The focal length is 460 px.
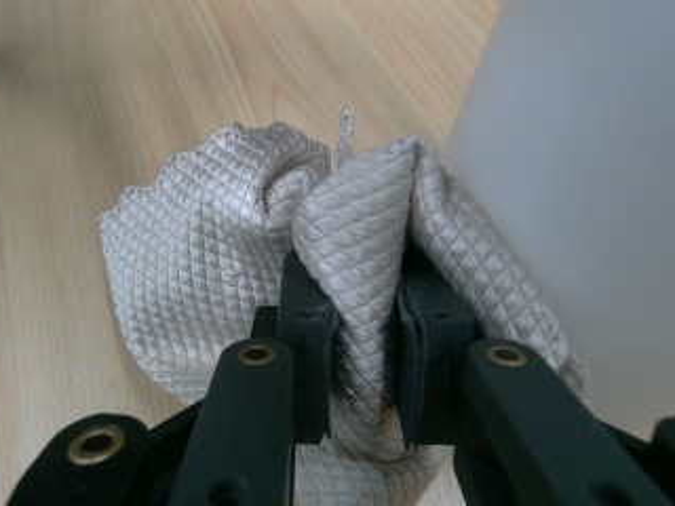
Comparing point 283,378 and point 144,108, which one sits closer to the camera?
point 283,378

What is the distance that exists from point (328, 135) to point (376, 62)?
0.173ft

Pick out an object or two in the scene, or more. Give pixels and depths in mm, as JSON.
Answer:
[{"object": "quilted cloth", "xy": [216, 254], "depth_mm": 96}]

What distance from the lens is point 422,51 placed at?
0.221 metres

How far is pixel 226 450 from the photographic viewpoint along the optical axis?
0.167 ft

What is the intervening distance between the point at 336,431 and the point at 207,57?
18.6cm

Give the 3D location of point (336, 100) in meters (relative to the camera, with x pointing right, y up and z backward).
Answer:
(-0.001, 0.067, -0.202)

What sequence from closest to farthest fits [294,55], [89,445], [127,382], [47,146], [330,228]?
1. [89,445]
2. [330,228]
3. [127,382]
4. [47,146]
5. [294,55]

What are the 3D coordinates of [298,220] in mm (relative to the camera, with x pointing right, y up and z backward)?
(-7, 6, -86)

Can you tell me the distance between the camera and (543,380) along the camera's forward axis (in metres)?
0.064

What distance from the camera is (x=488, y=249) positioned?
8.6 cm

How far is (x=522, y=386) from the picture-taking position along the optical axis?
0.062 meters

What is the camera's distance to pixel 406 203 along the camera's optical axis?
0.279 ft

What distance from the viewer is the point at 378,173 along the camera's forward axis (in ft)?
0.270

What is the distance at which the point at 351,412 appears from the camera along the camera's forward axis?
0.087m

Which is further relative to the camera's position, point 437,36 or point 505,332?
point 437,36

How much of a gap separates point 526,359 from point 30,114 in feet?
0.698

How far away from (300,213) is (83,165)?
0.438 feet
